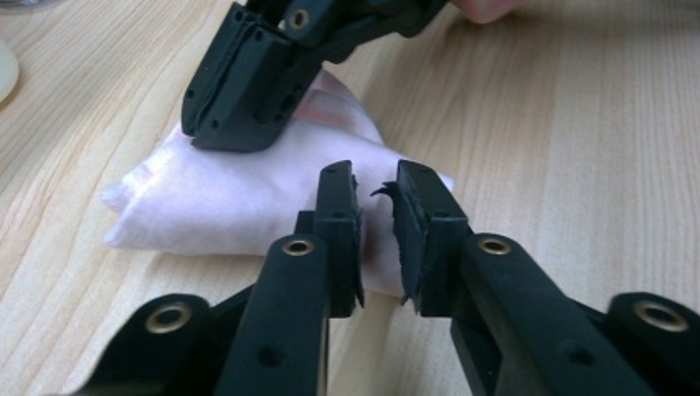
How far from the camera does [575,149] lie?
14.0cm

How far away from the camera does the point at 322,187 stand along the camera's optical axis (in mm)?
83

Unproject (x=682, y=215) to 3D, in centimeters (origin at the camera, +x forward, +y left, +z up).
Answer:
(12.5, -11.7, -0.6)

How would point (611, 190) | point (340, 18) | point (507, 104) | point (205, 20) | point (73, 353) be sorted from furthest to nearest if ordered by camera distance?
point (205, 20)
point (507, 104)
point (611, 190)
point (73, 353)
point (340, 18)

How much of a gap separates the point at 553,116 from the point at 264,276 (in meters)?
0.140

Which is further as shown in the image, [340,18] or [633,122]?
[633,122]

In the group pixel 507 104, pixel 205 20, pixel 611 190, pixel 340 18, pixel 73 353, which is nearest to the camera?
pixel 340 18

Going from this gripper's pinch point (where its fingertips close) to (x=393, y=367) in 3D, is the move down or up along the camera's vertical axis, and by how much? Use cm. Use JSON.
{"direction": "down", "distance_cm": 4.8}

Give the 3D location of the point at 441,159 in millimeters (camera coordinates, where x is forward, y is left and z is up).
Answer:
(139, -35, 15)

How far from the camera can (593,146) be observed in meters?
0.140

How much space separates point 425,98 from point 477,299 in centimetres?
11.1

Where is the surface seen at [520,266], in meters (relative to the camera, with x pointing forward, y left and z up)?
(0.063, -0.030, -0.012)

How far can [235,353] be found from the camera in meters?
0.046

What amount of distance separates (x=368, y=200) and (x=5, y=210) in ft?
0.459

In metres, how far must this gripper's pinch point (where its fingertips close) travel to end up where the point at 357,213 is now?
0.035

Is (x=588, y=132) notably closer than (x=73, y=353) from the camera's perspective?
No

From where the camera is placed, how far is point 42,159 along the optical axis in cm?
14.6

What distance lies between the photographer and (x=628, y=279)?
0.115 m

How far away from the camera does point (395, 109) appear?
15.2cm

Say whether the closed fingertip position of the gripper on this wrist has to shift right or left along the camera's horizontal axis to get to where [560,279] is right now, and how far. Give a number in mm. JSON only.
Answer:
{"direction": "right", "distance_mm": 58}

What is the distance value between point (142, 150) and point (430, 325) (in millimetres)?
130

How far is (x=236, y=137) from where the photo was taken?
103 mm

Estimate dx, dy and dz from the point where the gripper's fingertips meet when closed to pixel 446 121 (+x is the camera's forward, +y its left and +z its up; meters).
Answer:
(0.037, -0.030, 0.034)

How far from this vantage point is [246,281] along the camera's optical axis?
0.119 metres

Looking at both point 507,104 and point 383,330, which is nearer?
point 383,330

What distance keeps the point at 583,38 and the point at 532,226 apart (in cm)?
10.8

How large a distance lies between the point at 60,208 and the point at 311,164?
10.4 centimetres
